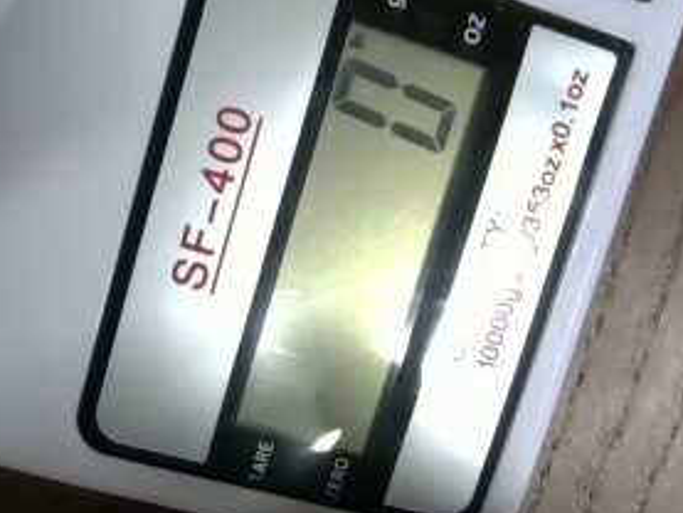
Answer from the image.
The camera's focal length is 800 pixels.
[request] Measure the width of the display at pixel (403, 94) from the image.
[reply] Approx. 1.8 centimetres.
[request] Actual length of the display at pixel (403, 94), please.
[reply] Approx. 5.2 centimetres.
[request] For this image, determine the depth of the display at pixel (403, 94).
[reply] Approx. 10.0 centimetres.
